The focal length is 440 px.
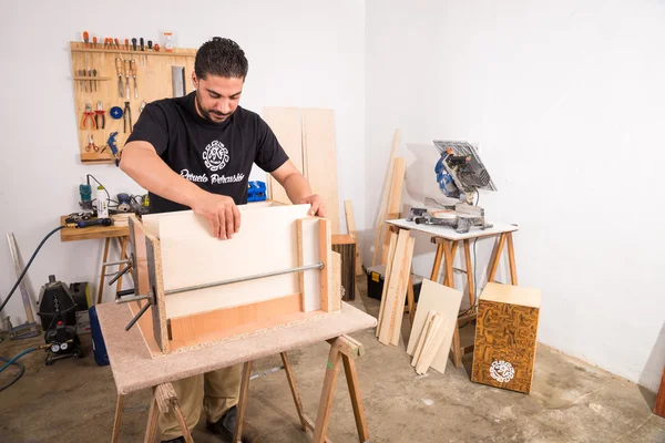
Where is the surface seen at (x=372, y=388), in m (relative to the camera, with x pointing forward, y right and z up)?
(2.50, 0.23, -0.96)

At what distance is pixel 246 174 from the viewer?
1.90 m

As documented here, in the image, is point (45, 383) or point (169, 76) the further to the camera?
point (169, 76)

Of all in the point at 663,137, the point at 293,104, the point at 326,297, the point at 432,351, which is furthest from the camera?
the point at 293,104

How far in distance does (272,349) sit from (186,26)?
10.2 feet

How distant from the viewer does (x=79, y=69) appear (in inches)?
125

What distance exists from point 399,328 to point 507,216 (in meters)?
1.11

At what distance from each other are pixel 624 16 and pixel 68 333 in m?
3.80

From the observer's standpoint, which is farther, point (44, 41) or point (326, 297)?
point (44, 41)

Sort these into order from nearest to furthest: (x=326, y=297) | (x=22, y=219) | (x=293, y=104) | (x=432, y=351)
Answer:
1. (x=326, y=297)
2. (x=432, y=351)
3. (x=22, y=219)
4. (x=293, y=104)

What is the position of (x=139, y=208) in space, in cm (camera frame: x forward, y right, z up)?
(326, -144, 9)

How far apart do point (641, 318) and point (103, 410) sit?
2977 mm

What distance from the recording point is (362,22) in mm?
4359

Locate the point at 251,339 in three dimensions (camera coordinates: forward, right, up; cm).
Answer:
(136, -25, -37)

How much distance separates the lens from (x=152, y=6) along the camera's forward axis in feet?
11.0

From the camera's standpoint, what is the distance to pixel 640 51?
2303 millimetres

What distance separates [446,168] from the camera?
116 inches

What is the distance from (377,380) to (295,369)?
508mm

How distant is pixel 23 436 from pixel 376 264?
9.65 ft

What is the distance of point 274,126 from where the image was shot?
4004mm

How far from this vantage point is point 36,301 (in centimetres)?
335

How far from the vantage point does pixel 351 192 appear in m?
4.62

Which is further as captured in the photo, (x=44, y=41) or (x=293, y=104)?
(x=293, y=104)
